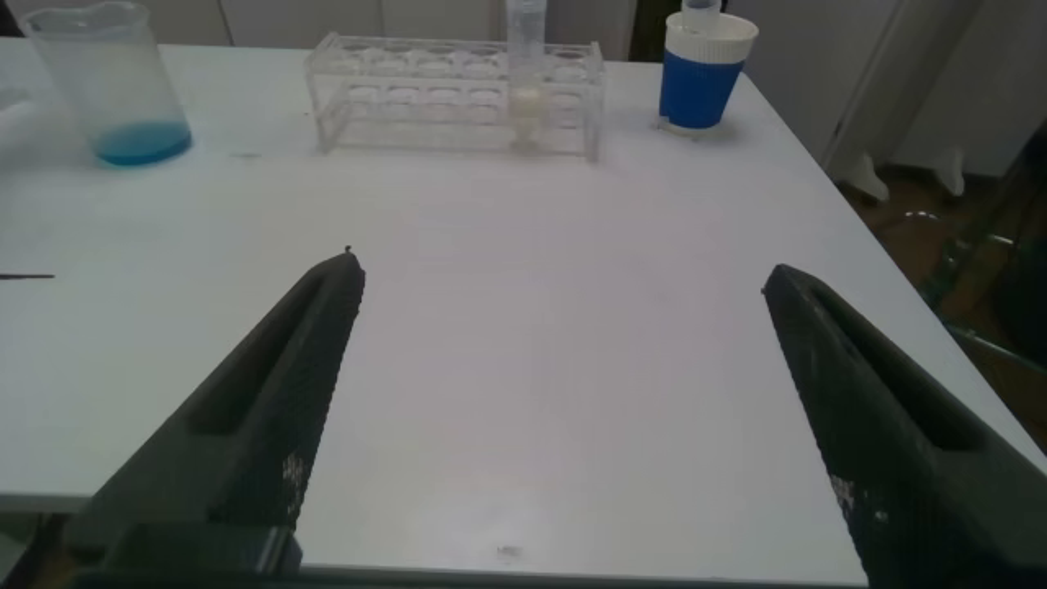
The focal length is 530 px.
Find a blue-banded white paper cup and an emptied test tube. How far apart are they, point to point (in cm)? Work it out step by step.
Blue-banded white paper cup: at (707, 54), depth ≈ 44.2 cm
Emptied test tube: at (529, 107), depth ≈ 43.5 cm
Difference in the image plane ≈ 15.7 cm
Depth difference = 44.2 − 43.5 = 0.7 cm
Total distance = √(difference in the image plane² + depth difference²) = √(15.7² + 0.7²) = 15.7 cm
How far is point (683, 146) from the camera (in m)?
0.481
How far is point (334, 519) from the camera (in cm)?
22.4
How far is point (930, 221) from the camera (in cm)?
157.1
